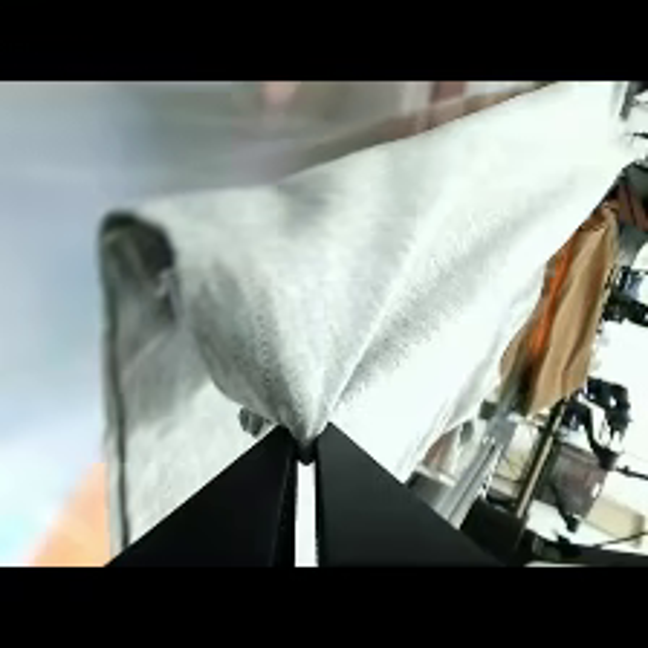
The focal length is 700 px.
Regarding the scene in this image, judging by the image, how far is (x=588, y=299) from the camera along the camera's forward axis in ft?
3.608

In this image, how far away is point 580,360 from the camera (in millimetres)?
1154

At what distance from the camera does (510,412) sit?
41.13 inches

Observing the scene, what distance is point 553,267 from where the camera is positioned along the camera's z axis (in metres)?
0.955

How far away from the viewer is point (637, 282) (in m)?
2.660

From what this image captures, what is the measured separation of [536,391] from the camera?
1.082m

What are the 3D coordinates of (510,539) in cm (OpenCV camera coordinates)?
(25.6, 25.2, 85.5)

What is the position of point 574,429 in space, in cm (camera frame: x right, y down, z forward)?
(116.2, 40.4, 296.7)

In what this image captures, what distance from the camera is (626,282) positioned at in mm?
2657

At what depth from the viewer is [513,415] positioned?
1063mm

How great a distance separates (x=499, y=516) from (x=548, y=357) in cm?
28.7

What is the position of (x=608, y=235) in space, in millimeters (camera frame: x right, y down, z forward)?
(455, -148, 1031)

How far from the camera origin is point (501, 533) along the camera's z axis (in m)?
0.862
